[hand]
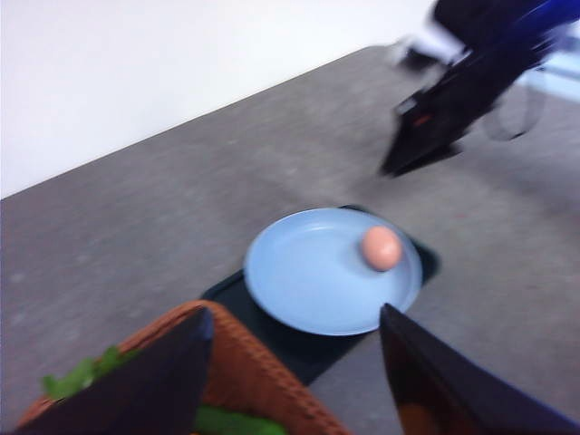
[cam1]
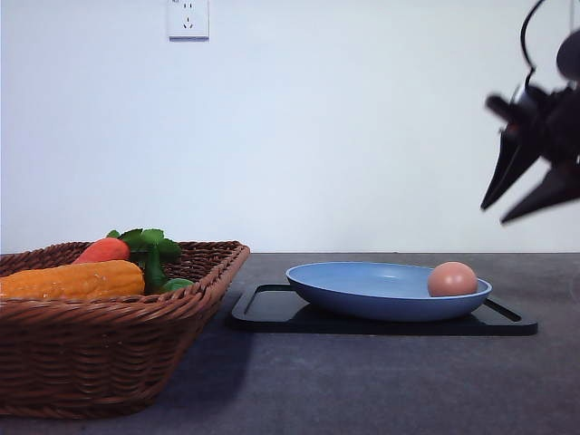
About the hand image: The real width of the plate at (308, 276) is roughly 22cm.
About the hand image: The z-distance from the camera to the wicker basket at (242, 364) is 38cm.
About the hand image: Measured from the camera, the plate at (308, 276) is 51cm away.
